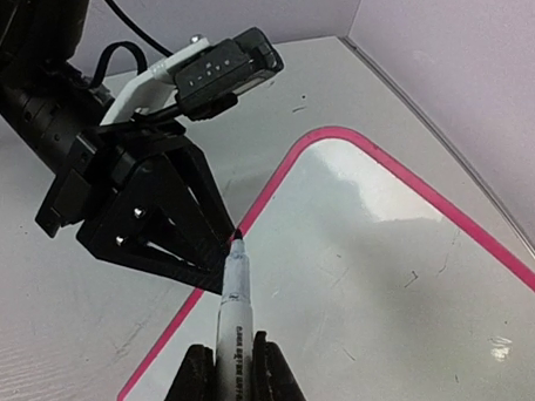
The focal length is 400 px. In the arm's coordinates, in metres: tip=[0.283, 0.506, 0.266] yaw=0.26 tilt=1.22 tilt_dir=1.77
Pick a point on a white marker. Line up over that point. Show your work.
White marker: pixel (236, 327)
Going straight down, the gripper lands at: (239, 359)
Error right in the picture ≈ -0.001 m
Error up in the picture ≈ 0.008 m
Picture right, in the arm's axes = (cos(yaw), sin(yaw)) = (cos(0.26), sin(0.26)) = (0.966, 0.257)
Picture up, in the arm's axes = (-sin(yaw), cos(yaw)) = (-0.257, 0.966)
Move = error right · picture right + error up · picture up = -0.001 · (0.966, 0.257) + 0.008 · (-0.257, 0.966) = (-0.003, 0.007) m
New position = tip + move = (0.283, 0.506) + (-0.003, 0.007) = (0.280, 0.513) m
Distance to move = √((-0.003)² + 0.007²) = 0.008 m
Lined up before the move (within 0.02 m)? 0.008 < 0.02, so yes
